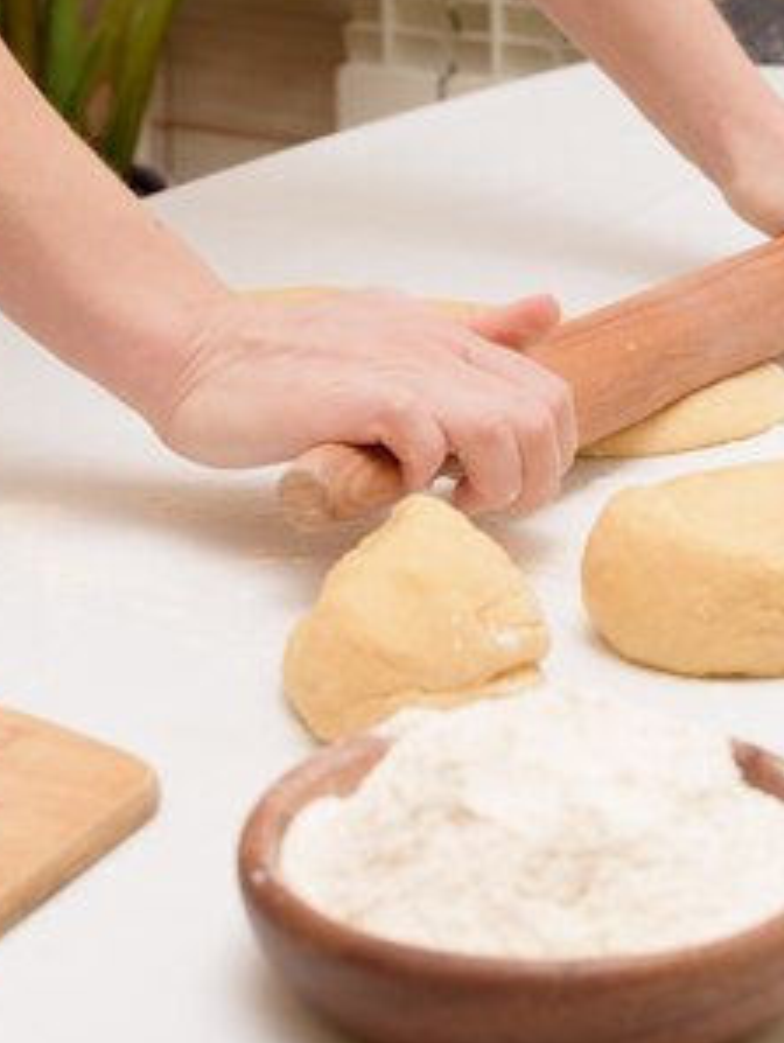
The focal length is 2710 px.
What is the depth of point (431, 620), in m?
0.90
